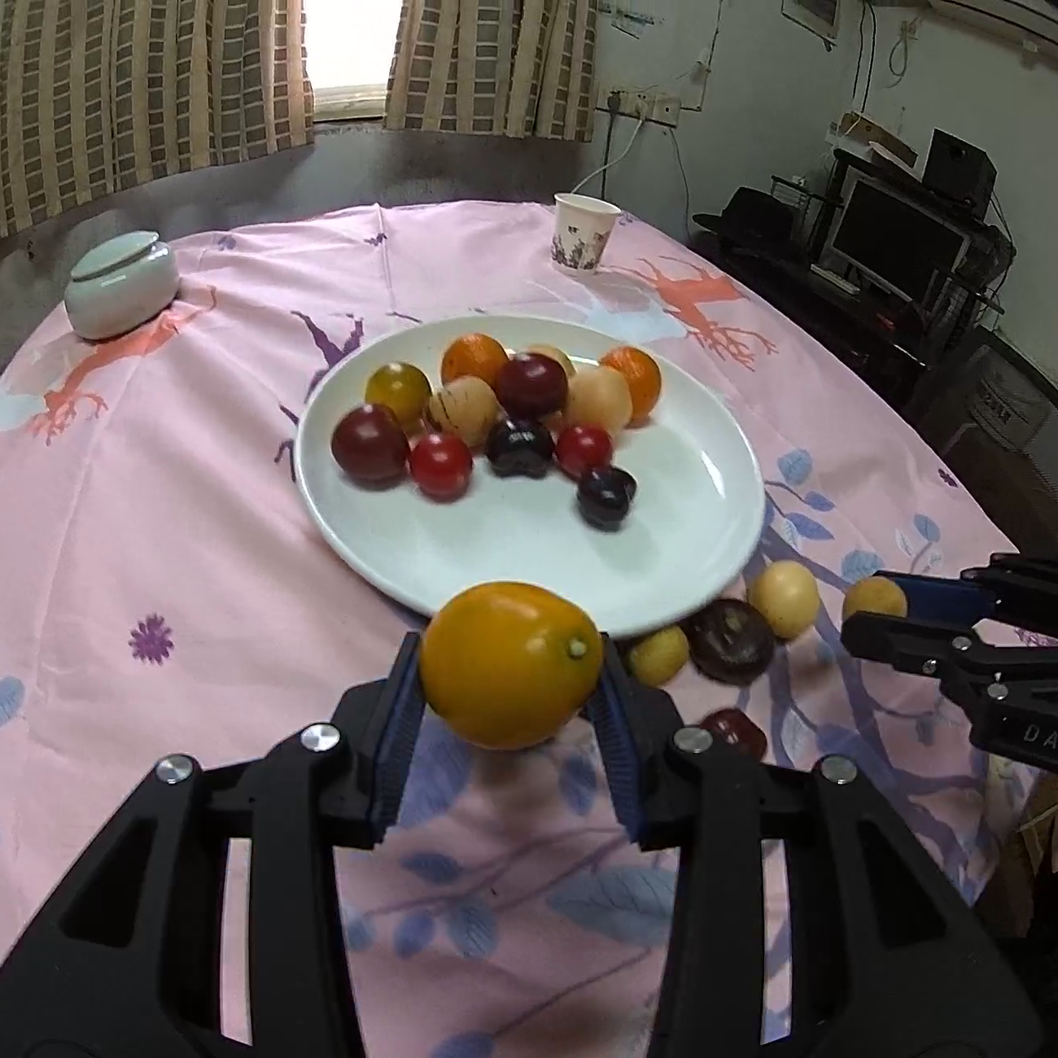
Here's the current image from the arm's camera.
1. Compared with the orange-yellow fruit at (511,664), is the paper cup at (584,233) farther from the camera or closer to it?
farther
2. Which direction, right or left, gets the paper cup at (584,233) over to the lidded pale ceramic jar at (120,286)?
left
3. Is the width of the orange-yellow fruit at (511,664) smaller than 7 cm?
yes
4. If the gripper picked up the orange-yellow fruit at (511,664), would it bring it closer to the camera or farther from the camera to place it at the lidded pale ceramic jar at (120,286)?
farther
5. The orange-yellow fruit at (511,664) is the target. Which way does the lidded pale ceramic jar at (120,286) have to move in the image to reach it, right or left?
right
